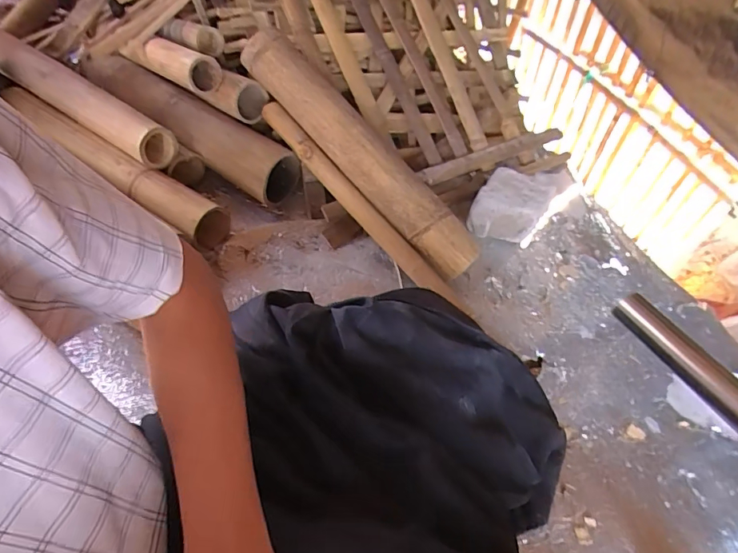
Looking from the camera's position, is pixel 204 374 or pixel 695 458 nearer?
pixel 204 374

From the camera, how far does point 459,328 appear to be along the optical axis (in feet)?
1.77

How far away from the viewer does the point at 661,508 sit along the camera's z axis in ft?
1.86

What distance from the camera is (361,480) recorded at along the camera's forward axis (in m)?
0.40

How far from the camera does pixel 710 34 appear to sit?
1090mm

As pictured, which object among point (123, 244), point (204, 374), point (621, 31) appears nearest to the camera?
point (123, 244)

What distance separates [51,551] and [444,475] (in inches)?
11.57

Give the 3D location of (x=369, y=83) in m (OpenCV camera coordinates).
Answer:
(0.002, -0.395, 0.928)

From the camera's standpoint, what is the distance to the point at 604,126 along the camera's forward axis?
1816mm

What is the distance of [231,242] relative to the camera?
0.76 metres

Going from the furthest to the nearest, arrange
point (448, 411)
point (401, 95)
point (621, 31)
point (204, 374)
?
point (621, 31) > point (401, 95) > point (448, 411) > point (204, 374)

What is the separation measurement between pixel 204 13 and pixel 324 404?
2.928 feet

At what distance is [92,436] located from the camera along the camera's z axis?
294mm

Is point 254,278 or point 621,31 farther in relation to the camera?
point 621,31

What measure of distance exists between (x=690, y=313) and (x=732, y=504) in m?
0.32

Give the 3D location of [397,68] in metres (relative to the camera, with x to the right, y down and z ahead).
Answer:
(0.057, -0.413, 0.899)

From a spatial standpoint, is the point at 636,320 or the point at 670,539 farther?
the point at 670,539

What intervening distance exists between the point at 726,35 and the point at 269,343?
124.4cm

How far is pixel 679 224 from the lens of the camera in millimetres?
1616

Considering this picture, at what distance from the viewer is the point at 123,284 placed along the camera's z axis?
334 mm

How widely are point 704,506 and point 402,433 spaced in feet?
1.45

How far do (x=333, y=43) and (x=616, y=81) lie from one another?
1292 mm

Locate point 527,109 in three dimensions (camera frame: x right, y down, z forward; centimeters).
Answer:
(84.8, -89.7, 243.0)
